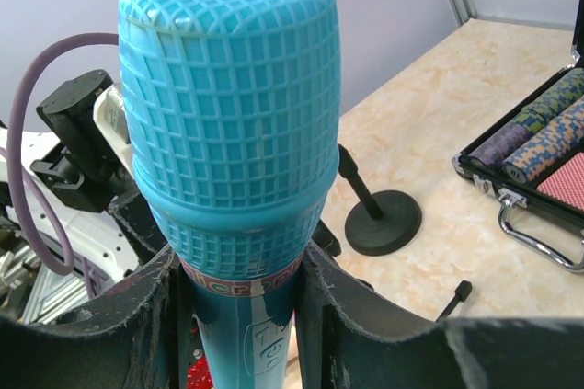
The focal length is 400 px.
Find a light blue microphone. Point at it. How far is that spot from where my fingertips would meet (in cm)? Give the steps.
Where the fingertips would meet: pixel (246, 238), depth: about 14.9 cm
Light blue microphone: pixel (231, 42), depth: about 6.1 cm
Forward = object depth - fingertip depth = 6.1 - 14.9 = -8.8 cm
Right of the fingertips: about 0.0 cm
Down from the fingertips: about -4.2 cm
Total distance = sqrt(forward^2 + right^2 + down^2) = sqrt((-8.8)^2 + 0.0^2 + (-4.2)^2) = 9.8 cm
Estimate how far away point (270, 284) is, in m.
0.101
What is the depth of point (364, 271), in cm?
53.2
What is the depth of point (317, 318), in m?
0.083
